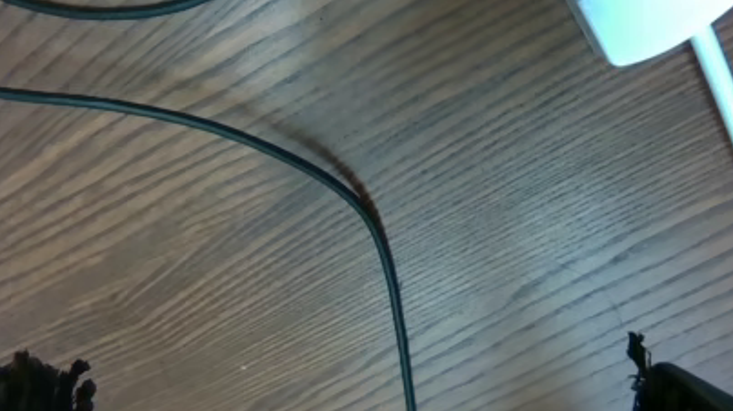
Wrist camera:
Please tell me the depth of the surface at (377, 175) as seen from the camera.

250 millimeters

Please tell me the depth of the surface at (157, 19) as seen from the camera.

224 millimeters

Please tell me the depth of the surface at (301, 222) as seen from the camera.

263 millimeters

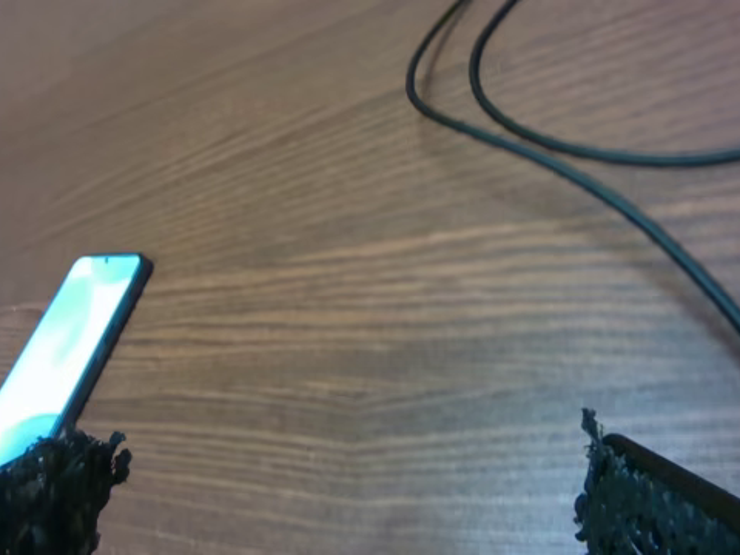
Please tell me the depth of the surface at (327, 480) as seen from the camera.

188 millimeters

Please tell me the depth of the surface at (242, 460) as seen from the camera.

208 millimeters

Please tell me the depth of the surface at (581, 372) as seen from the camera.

171 millimeters

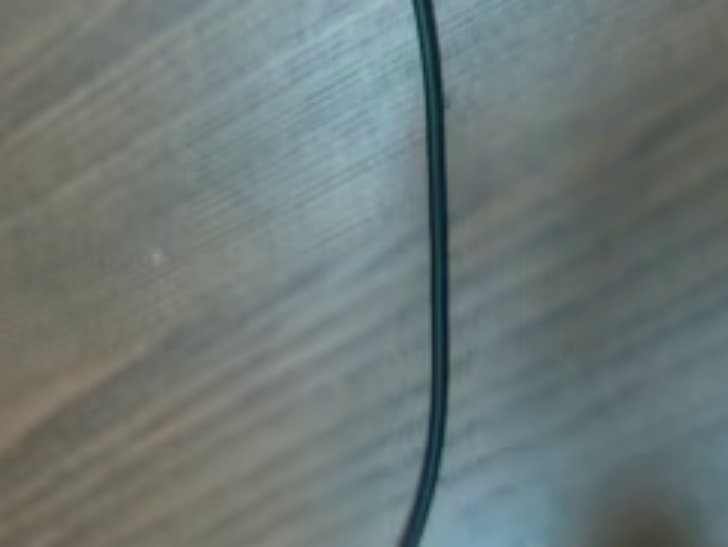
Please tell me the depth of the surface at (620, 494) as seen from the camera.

286 millimeters

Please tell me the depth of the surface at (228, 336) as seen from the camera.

292 millimeters

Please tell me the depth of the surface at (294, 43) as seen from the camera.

265 millimeters

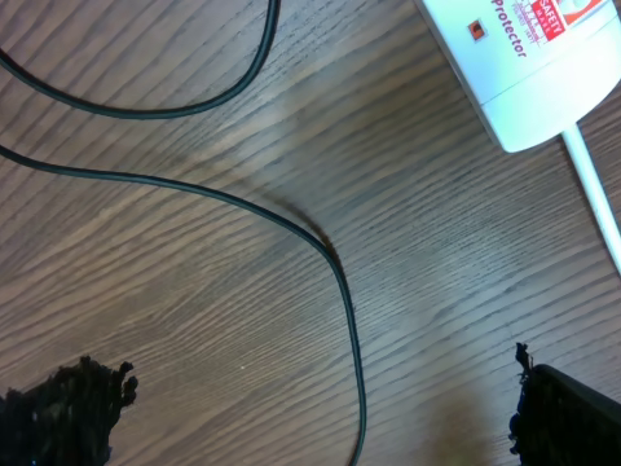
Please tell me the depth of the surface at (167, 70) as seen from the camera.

220 millimeters

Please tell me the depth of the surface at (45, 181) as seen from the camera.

256 millimeters

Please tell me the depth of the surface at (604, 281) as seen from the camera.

245 millimeters

